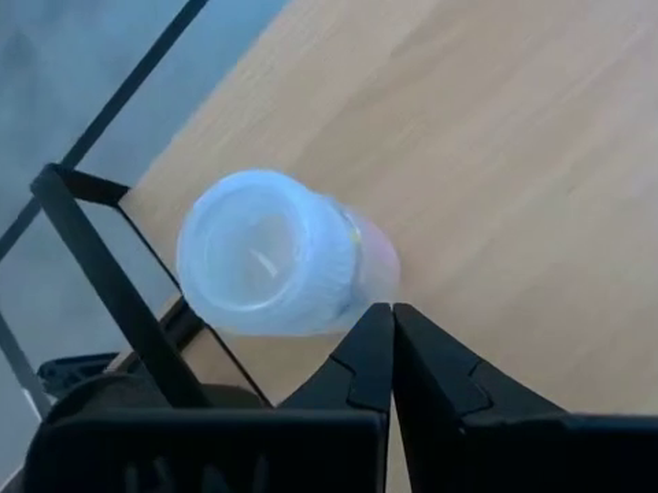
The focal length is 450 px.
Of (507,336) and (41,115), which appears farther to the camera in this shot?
(41,115)

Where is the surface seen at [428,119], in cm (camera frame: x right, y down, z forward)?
(3.1, -3.9, 13.7)

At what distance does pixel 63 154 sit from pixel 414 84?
6.122ft

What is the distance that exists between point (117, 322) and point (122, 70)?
5.865ft

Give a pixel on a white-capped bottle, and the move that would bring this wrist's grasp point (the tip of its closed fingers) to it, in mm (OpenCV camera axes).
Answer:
[276,256], offset (-27, -18, -7)

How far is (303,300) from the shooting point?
0.329 ft

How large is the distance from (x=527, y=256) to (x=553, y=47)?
0.062m

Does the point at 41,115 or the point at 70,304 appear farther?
the point at 41,115

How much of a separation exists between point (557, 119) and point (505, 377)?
8.7cm

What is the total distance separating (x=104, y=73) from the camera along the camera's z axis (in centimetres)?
167.3

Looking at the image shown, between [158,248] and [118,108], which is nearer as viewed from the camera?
[158,248]

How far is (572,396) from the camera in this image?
0.111 meters

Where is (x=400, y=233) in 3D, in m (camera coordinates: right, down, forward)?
(0.022, -0.004, 0.135)

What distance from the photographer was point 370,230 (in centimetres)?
12.8

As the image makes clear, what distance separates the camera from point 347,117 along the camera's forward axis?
0.483 ft

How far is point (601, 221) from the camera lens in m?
0.115

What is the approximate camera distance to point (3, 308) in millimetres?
1645

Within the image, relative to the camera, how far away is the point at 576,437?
34 mm
